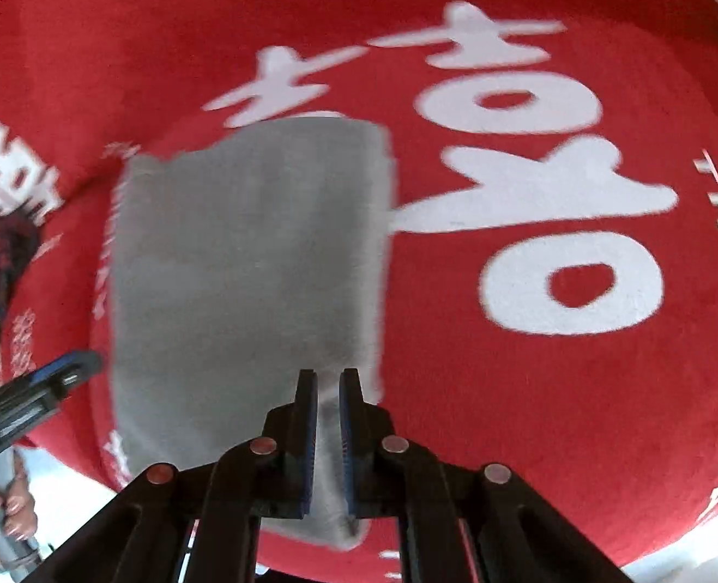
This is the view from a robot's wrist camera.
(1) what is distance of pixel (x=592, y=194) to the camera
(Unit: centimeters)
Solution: ~17.3 cm
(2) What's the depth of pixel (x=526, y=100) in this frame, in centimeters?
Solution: ~19.8 cm
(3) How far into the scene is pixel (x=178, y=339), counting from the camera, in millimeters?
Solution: ~194 mm
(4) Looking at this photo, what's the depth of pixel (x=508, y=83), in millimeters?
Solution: ~205 mm
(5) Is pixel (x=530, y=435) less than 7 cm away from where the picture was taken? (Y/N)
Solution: N
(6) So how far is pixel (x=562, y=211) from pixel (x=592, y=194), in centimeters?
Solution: ~2.8 cm
